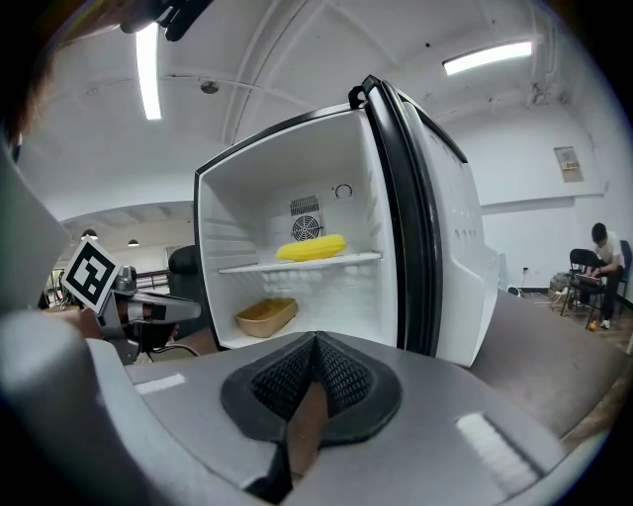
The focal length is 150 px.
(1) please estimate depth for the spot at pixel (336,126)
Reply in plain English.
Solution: Roughly 221 mm.
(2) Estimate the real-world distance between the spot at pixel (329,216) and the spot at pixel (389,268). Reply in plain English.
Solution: Around 270 mm, point to point.
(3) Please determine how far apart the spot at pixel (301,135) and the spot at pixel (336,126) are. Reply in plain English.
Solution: 69 mm or so.
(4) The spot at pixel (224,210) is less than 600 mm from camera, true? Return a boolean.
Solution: true
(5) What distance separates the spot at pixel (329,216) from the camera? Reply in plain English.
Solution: Its depth is about 428 mm.
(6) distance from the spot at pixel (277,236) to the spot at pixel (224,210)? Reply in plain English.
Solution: Looks like 180 mm.
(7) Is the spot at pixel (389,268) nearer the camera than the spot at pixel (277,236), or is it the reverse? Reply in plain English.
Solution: Should be the spot at pixel (389,268).
